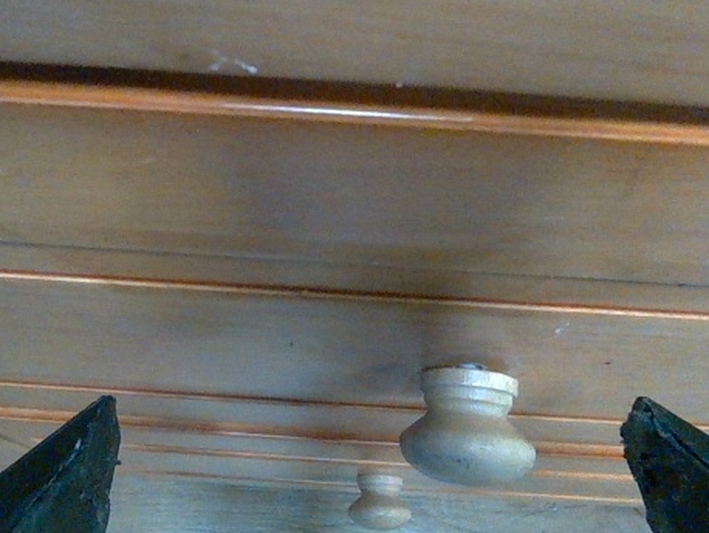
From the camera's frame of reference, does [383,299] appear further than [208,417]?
No

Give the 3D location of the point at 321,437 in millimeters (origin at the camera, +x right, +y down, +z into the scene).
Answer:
(-10, 50, 178)

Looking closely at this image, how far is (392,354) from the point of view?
108 mm

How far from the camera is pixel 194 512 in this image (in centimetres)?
38.9

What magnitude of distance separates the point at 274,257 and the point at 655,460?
0.07m

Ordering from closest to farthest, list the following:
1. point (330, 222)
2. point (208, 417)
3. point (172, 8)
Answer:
point (172, 8)
point (330, 222)
point (208, 417)

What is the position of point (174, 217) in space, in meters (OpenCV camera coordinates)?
(-0.020, -0.006, 0.069)

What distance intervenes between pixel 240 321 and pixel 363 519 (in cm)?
17.2

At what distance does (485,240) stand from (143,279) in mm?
46

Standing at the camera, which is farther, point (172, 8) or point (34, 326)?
point (34, 326)

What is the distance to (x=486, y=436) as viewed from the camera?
4.07 inches

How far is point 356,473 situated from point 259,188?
20.7 cm

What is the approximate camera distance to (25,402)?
0.504ft

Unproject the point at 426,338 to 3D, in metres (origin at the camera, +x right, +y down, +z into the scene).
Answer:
(0.011, 0.012, 0.100)

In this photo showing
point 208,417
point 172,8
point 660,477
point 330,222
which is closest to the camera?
point 172,8

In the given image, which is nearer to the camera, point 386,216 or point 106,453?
point 386,216

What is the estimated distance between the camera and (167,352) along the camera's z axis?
0.11 meters

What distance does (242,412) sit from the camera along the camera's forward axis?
0.15m

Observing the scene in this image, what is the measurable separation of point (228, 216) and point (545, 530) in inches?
15.90

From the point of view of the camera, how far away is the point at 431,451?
0.11 m

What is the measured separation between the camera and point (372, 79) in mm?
53

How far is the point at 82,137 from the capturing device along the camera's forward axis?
5.8 cm

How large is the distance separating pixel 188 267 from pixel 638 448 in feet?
0.24
